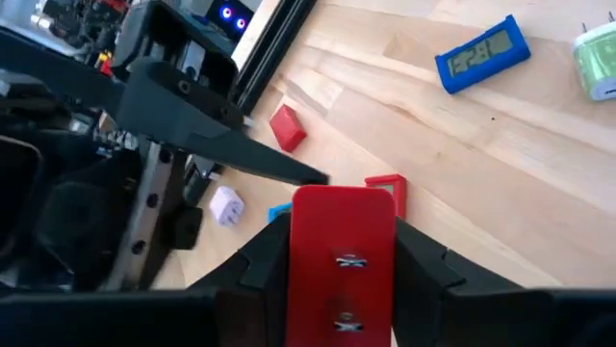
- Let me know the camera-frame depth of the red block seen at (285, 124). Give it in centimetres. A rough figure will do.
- ~41 cm
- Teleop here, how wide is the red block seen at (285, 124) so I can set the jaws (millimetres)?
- ~37 mm
